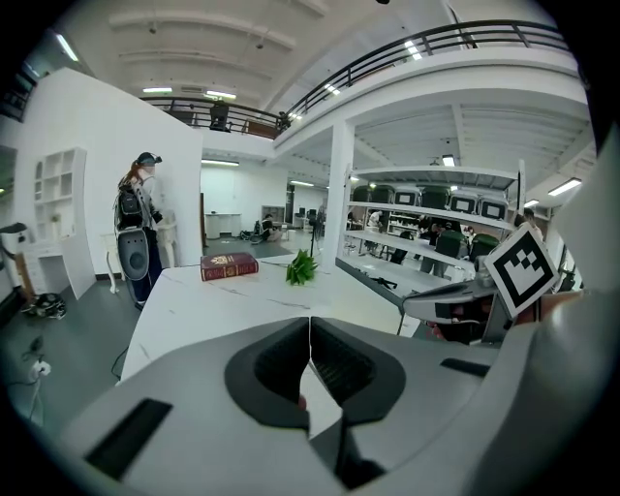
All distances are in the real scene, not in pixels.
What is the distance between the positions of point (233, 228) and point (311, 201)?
287.3 cm

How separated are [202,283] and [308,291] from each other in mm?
381

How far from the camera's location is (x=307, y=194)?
523.0cm

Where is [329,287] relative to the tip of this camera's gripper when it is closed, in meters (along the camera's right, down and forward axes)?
(0.074, 0.112, 0.423)

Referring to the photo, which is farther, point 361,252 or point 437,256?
point 361,252

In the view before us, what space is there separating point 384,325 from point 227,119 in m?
4.694

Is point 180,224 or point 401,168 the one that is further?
point 180,224

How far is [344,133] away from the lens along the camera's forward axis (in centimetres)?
178.9

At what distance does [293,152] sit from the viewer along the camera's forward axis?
10.838 feet

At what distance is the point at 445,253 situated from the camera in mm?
1159

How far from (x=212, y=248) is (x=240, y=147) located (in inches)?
101.68

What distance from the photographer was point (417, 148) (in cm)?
241.3

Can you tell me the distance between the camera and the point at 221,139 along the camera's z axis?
8.971 ft

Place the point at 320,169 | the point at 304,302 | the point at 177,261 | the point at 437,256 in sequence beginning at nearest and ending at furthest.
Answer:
the point at 304,302 < the point at 437,256 < the point at 177,261 < the point at 320,169

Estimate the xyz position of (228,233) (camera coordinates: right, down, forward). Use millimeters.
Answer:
(-2548, -293, 4348)

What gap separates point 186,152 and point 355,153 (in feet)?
10.795

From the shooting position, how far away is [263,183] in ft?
15.213

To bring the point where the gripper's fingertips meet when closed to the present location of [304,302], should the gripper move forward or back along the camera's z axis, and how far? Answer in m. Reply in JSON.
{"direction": "forward", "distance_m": 0.322}

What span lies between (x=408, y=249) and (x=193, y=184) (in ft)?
9.423

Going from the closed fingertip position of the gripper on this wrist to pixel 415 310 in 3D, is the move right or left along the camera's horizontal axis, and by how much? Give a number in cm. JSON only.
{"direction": "right", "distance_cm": 13.7}

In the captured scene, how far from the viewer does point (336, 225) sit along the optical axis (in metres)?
2.116

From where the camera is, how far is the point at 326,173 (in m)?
4.778

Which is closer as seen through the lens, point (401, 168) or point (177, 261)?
point (401, 168)

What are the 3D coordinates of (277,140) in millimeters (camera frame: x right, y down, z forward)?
(-781, -2632, 3291)

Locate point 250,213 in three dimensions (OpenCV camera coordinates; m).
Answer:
(-1.905, -0.979, 4.628)

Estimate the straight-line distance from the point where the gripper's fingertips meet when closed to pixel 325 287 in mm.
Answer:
443

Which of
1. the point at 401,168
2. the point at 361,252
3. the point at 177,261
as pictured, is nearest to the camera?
the point at 401,168
